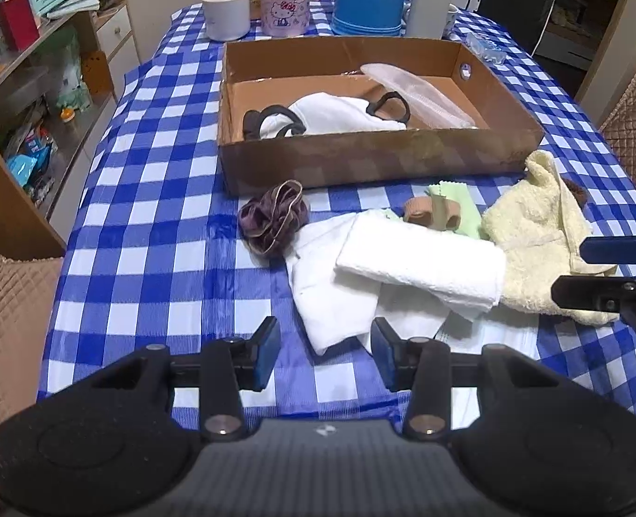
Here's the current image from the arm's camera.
Locate a thin white cloth and estimate the distance from the camera (centimetres).
Answer:
331,297, 24.3 cm
Find a cardboard box. Give the pixel, then the depth in centimetres.
Answer:
372,161, 30.2 cm
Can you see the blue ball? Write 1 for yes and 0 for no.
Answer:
0
What is the distance between the camera and the white mug at 225,14 in centimetres?
Answer:
45.2
What's the distance from my viewpoint to the green cloth at 465,204 in centimetres?
Answer:
30.4
